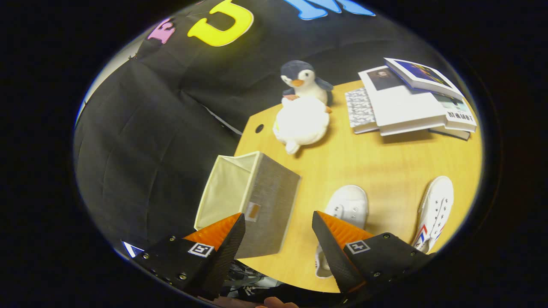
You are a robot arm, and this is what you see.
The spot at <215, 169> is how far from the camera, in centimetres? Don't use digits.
thirty-eight centimetres
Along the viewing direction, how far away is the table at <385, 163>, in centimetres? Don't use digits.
twenty-five centimetres
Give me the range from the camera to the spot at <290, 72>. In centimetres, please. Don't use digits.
thirty-two centimetres
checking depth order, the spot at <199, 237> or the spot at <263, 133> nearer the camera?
the spot at <199, 237>
